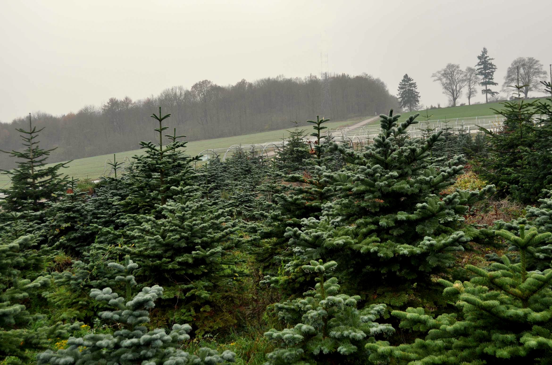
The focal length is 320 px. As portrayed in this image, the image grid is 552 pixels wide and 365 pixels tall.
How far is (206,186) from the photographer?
9609 millimetres

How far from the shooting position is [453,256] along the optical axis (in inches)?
134

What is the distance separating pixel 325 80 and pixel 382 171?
227 feet

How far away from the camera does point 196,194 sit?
6.86m

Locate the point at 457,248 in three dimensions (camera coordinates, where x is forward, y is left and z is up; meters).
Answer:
(2.98, -1.71, -0.63)

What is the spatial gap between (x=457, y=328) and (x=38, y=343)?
3047mm

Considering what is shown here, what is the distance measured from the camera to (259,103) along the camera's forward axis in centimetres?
6431

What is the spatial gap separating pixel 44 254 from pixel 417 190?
6.17 metres

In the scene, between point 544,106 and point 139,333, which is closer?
point 139,333

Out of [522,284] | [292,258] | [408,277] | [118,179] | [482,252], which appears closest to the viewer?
[522,284]

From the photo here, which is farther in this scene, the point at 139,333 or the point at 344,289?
the point at 344,289

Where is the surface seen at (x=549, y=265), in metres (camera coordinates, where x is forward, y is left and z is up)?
(2.85, -2.47, -0.75)

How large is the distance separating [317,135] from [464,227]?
12.1 feet

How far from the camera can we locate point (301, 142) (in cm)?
1332

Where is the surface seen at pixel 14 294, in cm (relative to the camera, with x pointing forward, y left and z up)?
(247, 204, -88)

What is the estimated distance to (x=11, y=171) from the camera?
9.57 m

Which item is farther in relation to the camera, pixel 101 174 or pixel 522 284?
pixel 101 174

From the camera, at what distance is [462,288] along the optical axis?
2396 millimetres

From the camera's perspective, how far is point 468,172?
13.5 meters

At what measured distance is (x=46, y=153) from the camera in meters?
9.95

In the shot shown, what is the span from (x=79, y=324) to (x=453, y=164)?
4067 mm

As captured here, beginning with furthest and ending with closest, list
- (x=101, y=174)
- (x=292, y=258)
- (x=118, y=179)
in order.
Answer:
(x=101, y=174), (x=118, y=179), (x=292, y=258)

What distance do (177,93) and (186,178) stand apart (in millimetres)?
56178
